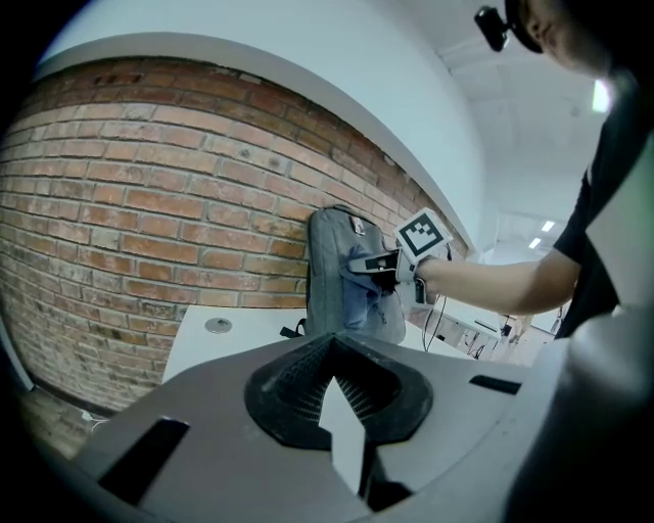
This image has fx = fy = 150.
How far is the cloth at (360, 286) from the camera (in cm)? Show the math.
Actual size ≈ 7.1 cm
Edges: (344, 288), (378, 285)
Apparent size = √((378 - 344)² + (288 - 285)²) = 34 px
Depth = focal length · actual size / apparent size = 150 · 7.1 / 34 = 31.3 cm
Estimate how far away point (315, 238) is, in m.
0.357
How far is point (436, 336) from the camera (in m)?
1.769
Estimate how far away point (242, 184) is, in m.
0.352
